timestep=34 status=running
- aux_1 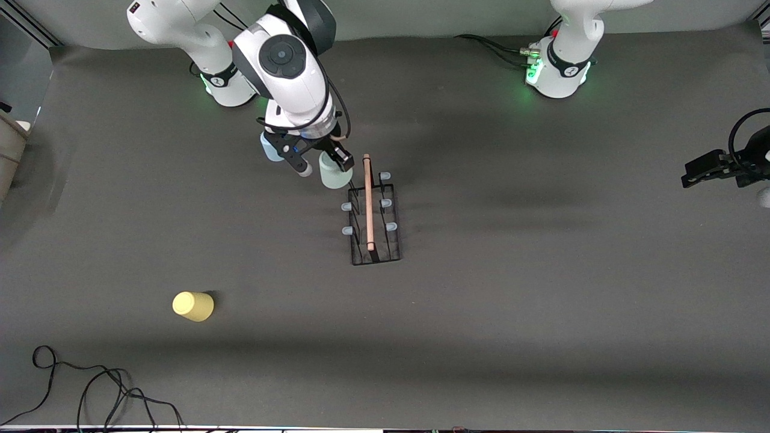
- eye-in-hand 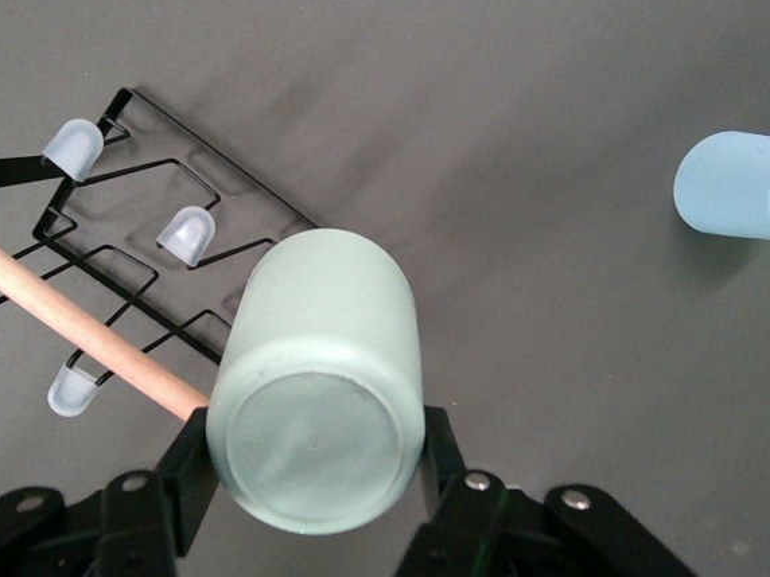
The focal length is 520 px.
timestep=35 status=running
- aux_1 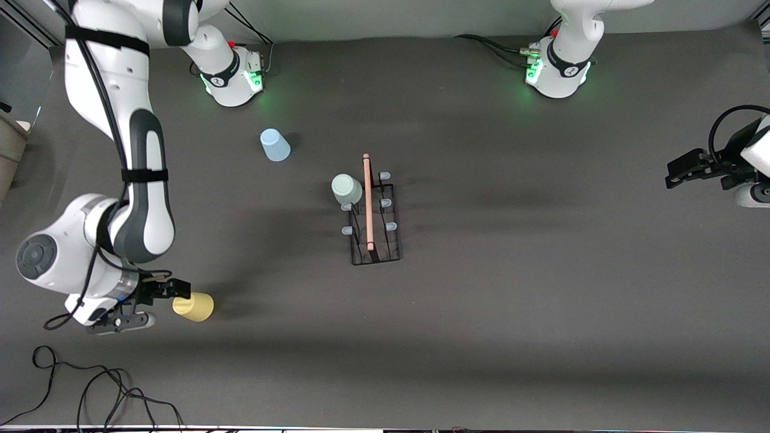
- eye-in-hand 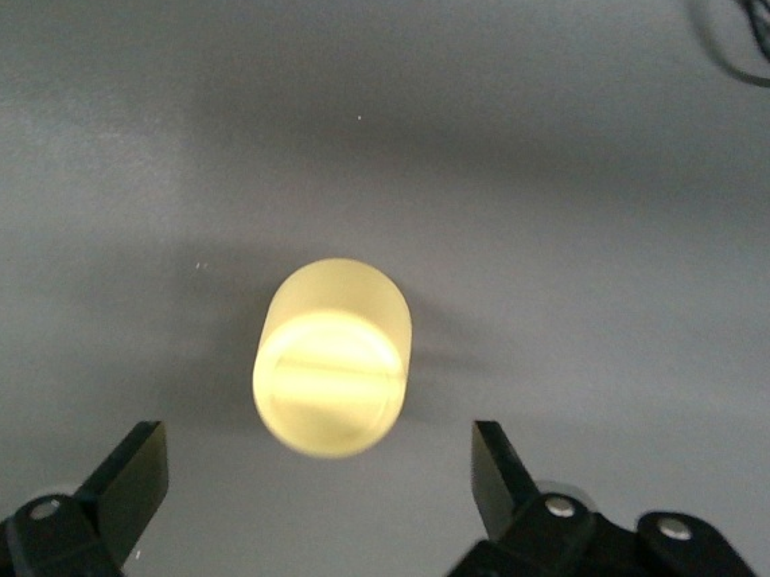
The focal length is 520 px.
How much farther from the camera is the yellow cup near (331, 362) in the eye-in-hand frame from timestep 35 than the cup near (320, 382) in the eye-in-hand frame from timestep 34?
6.1 centimetres.
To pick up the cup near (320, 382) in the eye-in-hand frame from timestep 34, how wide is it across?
About 5.5 centimetres.
